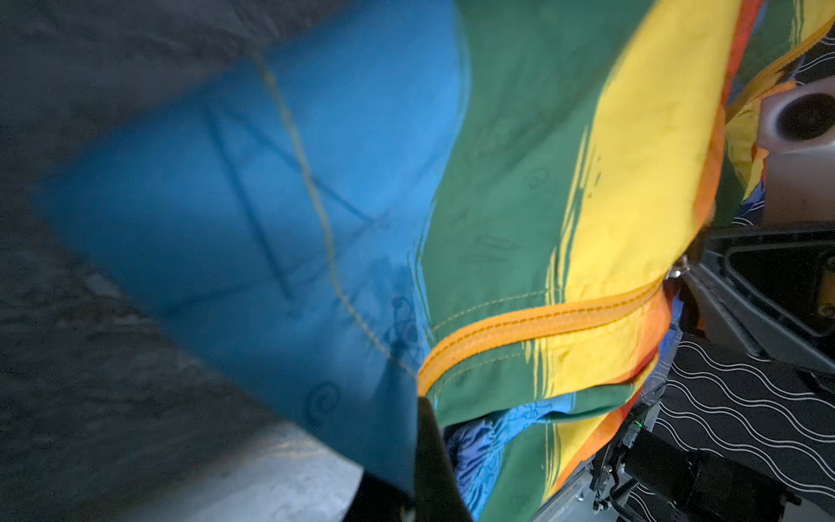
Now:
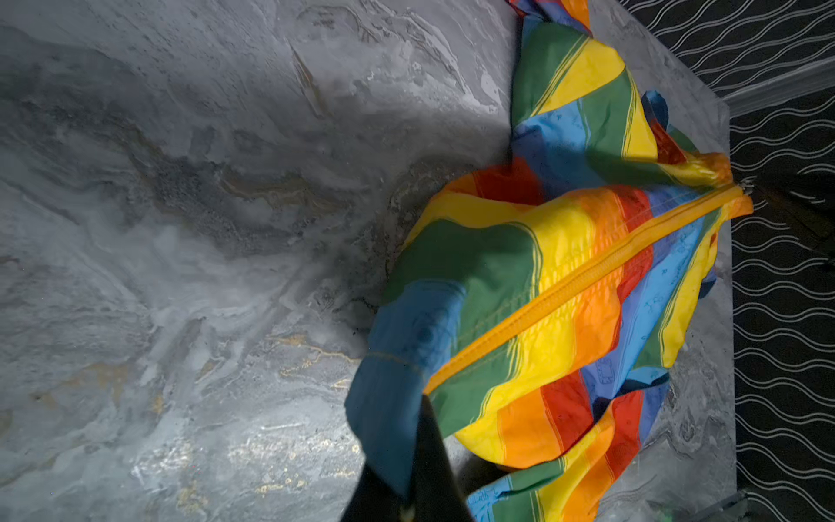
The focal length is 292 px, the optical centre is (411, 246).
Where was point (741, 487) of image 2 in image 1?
[668, 375]
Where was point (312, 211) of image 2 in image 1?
out of view
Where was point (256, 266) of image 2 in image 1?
out of view
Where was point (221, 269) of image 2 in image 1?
out of view
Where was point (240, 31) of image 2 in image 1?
out of view
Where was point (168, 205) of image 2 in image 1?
out of view
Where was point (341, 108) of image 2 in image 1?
out of view
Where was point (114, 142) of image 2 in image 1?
out of view
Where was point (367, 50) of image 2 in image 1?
out of view
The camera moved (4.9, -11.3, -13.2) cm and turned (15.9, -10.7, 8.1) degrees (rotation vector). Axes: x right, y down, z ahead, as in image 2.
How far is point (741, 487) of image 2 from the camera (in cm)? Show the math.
In image 1: (668, 375)
Lens distortion: small, but non-square pixels can throw off triangulation
Depth by eye ~ 53.1 cm
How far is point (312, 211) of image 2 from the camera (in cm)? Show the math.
In image 1: out of view, so can't triangulate
Depth by eye ~ 22.0 cm
